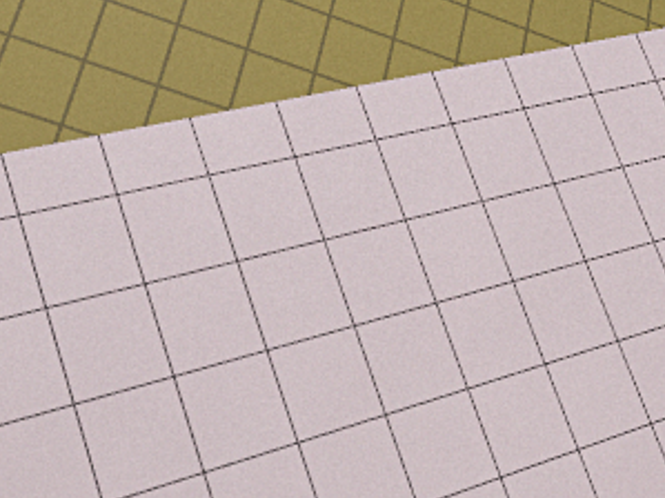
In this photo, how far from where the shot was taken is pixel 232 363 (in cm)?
25.9

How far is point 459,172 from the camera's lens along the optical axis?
0.302m

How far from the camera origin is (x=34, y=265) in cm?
25.3

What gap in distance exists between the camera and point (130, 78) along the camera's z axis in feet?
0.924
